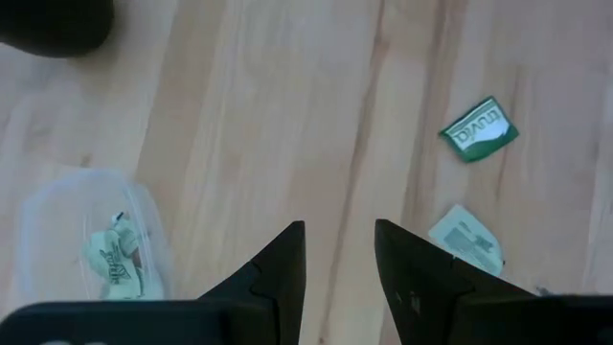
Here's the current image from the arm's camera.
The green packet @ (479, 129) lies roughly 0.195 m from the fingertips.
